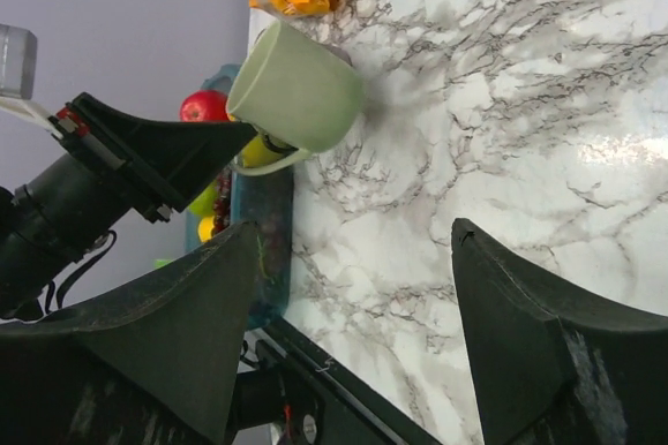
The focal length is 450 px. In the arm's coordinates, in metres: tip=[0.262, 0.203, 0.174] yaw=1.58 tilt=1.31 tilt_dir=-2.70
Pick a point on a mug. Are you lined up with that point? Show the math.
Mug: at (301, 96)
Spot straight below the gripper: (617, 238)
Gap right in the image ~ -0.180 m
Gap up in the image ~ 0.116 m
Image right, in the arm's axes = (cos(yaw), sin(yaw)) = (cos(1.58), sin(1.58)) = (-0.009, 1.000)
Image up, in the arm's axes = (-sin(yaw), cos(yaw)) = (-1.000, -0.009)
Move = gap right * image right + gap up * image up = -0.180 * (-0.009, 1.000) + 0.116 * (-1.000, -0.009) = (-0.114, -0.181) m
Target = tip + move = (0.262, 0.203) + (-0.114, -0.181) = (0.148, 0.022) m
Length of the move = sqrt((-0.114)**2 + (-0.181)**2) = 0.214 m
Lined up (within 0.02 m)? 0.214 >= 0.02, so no
